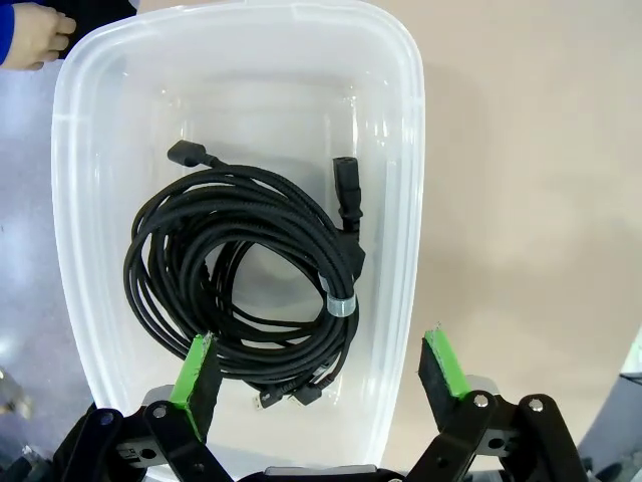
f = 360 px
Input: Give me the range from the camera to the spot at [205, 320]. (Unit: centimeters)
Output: 23.5
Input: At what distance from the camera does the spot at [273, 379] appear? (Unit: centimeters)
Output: 23.9
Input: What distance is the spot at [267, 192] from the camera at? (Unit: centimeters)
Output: 19.6
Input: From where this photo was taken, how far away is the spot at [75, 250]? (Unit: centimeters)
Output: 19.7
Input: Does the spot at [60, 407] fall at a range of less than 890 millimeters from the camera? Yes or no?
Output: no
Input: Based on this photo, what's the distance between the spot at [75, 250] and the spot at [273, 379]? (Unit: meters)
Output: 0.158
